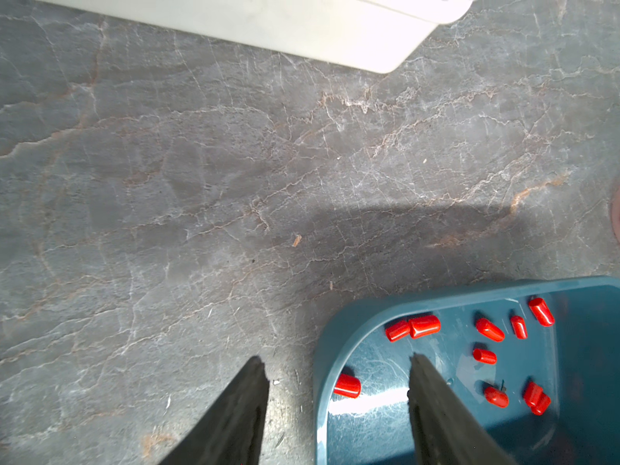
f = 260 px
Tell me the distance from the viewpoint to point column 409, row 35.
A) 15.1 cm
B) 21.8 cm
A
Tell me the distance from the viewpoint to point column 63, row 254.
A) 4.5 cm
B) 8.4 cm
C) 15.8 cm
C
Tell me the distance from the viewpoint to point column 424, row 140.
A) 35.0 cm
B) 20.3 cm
B
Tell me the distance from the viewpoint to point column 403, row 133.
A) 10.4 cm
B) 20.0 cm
B
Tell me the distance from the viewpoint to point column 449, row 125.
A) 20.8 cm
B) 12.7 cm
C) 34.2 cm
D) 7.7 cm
A
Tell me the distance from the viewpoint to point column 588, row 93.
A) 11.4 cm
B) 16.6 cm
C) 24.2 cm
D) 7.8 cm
C
